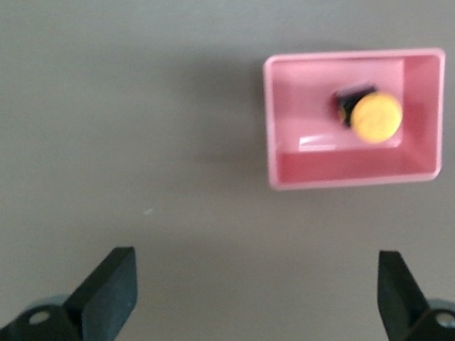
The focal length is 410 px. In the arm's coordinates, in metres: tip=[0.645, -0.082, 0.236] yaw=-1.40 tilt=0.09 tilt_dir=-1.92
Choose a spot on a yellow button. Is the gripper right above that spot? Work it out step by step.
Yellow button: pixel (377, 117)
Where the gripper would land: (254, 132)
Offset right in the image ≈ 0.096 m
Offset up in the image ≈ 0.026 m
Image right, in the arm's axes = (cos(yaw), sin(yaw)) = (cos(-1.40), sin(-1.40)) = (0.170, -0.985)
Image up, in the arm's axes = (-sin(yaw), cos(yaw)) = (0.985, 0.170)
Move = offset right * image right + offset up * image up = 0.096 * (0.170, -0.985) + 0.026 * (0.985, 0.170) = (0.042, -0.090) m
Goal = tip + move = (0.645, -0.082) + (0.042, -0.090) = (0.687, -0.172) m
Length of the move = sqrt(0.042^2 + (-0.090)^2) = 0.099 m
Lined up (within 0.02 m)? 0.099 >= 0.02, so no
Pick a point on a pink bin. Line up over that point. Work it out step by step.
Pink bin: pixel (355, 172)
Where the gripper would land: (254, 132)
Offset right in the image ≈ 0.088 m
Offset up in the image ≈ -0.029 m
Image right, in the arm's axes = (cos(yaw), sin(yaw)) = (cos(-1.40), sin(-1.40)) = (0.170, -0.985)
Image up, in the arm's axes = (-sin(yaw), cos(yaw)) = (0.985, 0.170)
Move = offset right * image right + offset up * image up = 0.088 * (0.170, -0.985) + (-0.029) * (0.985, 0.170) = (-0.014, -0.092) m
Goal = tip + move = (0.645, -0.082) + (-0.014, -0.092) = (0.631, -0.174) m
Length of the move = sqrt((-0.014)^2 + (-0.092)^2) = 0.093 m
Lined up before the move (within 0.02 m)? 0.093 >= 0.02, so no
